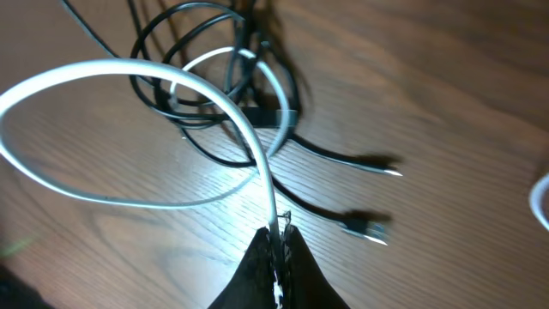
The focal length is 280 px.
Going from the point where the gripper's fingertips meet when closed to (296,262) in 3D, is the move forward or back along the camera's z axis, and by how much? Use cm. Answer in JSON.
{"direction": "back", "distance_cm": 2.9}

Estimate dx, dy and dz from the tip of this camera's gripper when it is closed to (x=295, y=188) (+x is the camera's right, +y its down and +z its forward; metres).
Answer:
(0.019, -0.007, 0.128)

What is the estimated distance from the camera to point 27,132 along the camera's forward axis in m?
0.291

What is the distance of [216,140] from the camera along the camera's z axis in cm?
23.2

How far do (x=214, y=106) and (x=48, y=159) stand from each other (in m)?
0.207

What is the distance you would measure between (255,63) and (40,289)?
0.394m

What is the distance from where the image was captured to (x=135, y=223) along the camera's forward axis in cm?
27.8

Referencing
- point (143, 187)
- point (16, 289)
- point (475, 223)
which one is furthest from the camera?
point (16, 289)

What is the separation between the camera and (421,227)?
20.2cm

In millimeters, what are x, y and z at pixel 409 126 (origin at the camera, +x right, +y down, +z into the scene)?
(94, -18, 189)

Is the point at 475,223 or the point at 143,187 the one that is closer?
the point at 475,223

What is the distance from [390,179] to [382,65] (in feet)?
0.263

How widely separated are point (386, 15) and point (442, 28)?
0.035 metres

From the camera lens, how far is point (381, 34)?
18.2cm

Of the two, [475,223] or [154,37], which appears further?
[154,37]

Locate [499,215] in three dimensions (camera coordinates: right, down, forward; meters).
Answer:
(0.154, 0.043, 0.186)

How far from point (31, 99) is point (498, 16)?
39.6 cm

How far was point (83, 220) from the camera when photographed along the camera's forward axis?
0.978 feet

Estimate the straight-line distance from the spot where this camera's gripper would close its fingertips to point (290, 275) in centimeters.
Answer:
3.3

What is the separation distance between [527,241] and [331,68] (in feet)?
0.578

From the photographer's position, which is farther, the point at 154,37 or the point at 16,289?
the point at 16,289

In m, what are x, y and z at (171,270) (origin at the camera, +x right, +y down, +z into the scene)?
(-0.101, 0.119, 0.279)

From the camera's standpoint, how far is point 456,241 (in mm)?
198

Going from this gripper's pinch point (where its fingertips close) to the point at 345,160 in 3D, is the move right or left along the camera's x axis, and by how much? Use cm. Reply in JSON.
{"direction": "right", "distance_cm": 5.4}

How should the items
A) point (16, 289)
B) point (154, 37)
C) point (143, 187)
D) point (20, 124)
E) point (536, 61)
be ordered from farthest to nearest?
1. point (16, 289)
2. point (20, 124)
3. point (143, 187)
4. point (154, 37)
5. point (536, 61)

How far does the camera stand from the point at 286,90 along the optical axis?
0.678 feet

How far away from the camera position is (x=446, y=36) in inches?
6.77
